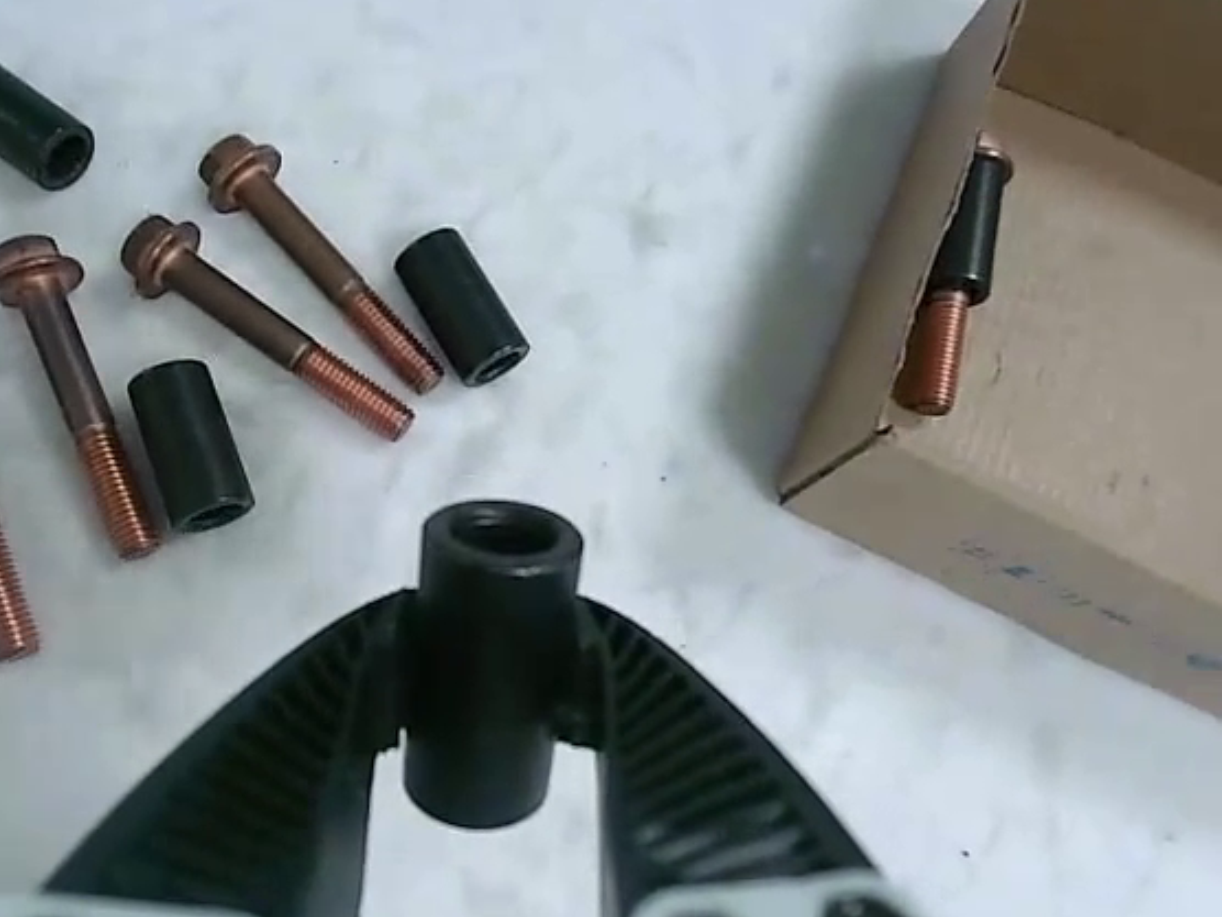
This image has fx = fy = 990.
### Judging by the image, how wide do you think the black sleeve is?
2.4 cm

### Depth of the black sleeve from the viewer?
11.2 cm

### Distance from the cardboard box at (1049,555) to the black sleeve at (493,610)?
11.5 cm

### How big is the black sleeve along its longest side?
4.0 cm

### Tell me how far into the scene the cardboard box sits, measured from the camera.
17.5 cm

